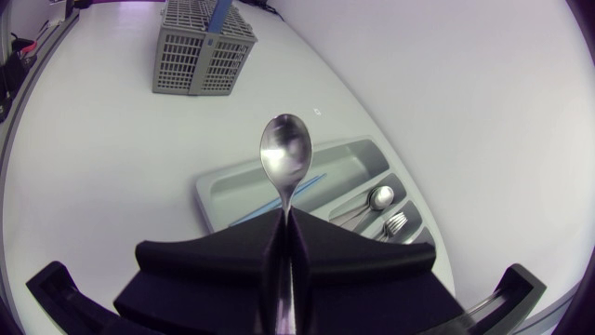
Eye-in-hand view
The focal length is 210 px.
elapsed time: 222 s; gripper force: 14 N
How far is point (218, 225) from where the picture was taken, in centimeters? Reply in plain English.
About 19.1 cm from the camera.
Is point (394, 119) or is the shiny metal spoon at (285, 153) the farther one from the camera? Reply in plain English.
My answer is point (394, 119).
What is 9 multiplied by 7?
63
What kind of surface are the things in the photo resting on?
A smooth white tabletop
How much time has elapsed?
The elapsed time is 222 seconds.
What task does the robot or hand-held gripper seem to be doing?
It seems to be sorting cutlery into a divided tray.
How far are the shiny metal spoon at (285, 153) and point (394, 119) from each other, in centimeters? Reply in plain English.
Looks like 60.2 cm.
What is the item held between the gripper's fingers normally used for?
It is normally used for eating, stirring or scooping food.
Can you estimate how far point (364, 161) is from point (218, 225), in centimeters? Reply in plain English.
33.8 cm or so.
